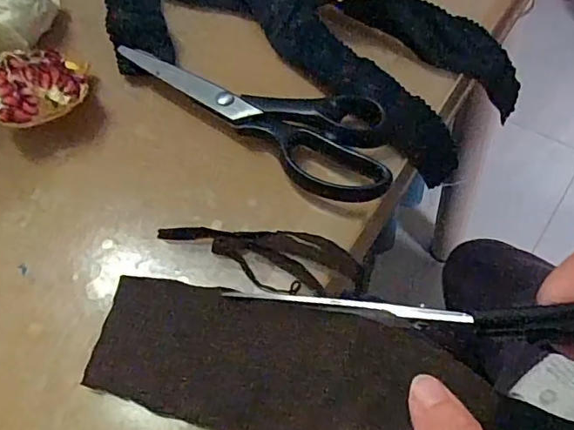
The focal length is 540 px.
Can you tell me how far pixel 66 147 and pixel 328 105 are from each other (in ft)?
0.564

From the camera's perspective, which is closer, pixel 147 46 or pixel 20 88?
pixel 20 88

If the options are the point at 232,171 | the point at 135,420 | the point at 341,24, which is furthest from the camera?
the point at 341,24

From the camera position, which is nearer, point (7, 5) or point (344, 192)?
point (344, 192)

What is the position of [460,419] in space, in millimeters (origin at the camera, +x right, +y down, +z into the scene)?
(60, 71, 183)

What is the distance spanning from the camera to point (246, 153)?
1.129 feet

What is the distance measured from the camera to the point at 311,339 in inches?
10.00

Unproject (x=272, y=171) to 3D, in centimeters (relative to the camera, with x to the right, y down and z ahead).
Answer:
(-0.9, -2.7, 33.4)

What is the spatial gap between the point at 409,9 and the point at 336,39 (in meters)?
0.054

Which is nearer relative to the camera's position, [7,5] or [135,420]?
[135,420]

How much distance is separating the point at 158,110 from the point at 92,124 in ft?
0.142

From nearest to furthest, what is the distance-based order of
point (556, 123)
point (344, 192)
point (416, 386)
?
1. point (416, 386)
2. point (344, 192)
3. point (556, 123)

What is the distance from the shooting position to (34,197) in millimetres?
338

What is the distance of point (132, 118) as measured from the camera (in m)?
0.368

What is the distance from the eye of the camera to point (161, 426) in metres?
0.258

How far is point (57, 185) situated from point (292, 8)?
199mm

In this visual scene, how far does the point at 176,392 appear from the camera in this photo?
26.3 centimetres

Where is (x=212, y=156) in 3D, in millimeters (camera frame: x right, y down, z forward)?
(-47, -37, 345)

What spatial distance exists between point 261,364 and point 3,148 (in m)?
0.233

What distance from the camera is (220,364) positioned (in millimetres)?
264

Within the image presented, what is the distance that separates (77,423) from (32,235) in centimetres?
11.8

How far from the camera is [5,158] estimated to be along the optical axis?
35.7cm

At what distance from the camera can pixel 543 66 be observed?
1.338m
